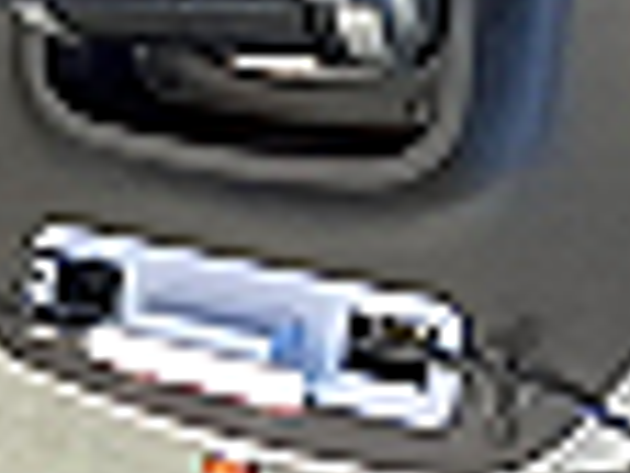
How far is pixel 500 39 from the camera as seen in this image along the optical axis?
0.378 m

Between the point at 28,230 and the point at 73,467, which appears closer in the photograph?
the point at 28,230

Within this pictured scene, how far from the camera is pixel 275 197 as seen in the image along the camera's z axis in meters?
0.444

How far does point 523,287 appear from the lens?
0.402 metres

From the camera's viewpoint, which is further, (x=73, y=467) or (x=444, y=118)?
(x=73, y=467)

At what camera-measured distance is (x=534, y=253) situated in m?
0.397

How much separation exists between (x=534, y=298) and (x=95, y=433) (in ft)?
2.237

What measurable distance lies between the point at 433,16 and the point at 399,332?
13.4 centimetres

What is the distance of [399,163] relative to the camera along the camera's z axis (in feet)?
1.276

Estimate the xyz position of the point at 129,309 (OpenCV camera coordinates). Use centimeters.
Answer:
(-8.8, 3.4, 48.8)

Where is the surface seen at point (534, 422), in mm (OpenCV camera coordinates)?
(86, 72, 406)

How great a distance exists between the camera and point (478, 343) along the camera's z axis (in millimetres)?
414

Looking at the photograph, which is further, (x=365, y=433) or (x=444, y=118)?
(x=365, y=433)

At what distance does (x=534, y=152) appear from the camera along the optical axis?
1.278 feet

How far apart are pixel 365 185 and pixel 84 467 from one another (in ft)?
2.299

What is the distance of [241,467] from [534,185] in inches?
8.46

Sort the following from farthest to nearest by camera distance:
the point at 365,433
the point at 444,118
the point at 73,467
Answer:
1. the point at 73,467
2. the point at 365,433
3. the point at 444,118

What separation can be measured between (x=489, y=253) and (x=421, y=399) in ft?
0.221

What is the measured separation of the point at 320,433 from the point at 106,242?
14.0 cm

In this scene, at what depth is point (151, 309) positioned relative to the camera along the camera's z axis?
0.479 m

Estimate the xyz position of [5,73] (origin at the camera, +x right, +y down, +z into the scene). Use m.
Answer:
(-0.156, -0.083, 0.508)

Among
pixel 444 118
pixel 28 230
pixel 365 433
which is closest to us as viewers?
pixel 444 118

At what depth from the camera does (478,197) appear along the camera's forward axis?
400 mm
